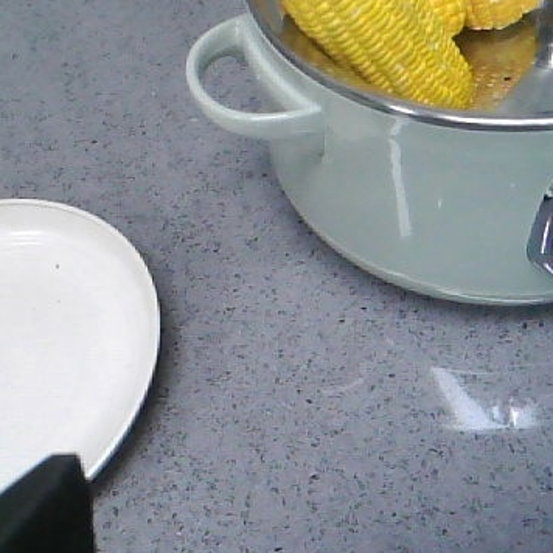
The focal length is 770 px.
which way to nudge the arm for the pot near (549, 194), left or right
My answer: right.

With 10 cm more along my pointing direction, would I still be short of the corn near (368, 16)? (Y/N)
Y

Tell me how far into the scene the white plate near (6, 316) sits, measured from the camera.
About 40.6 cm.

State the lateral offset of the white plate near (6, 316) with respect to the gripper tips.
Roughly 16.3 cm to the left.

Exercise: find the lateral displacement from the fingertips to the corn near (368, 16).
About 2.0 cm to the right, I think.

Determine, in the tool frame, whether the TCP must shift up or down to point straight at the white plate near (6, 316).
Go down.

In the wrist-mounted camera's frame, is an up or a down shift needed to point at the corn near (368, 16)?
The answer is up.

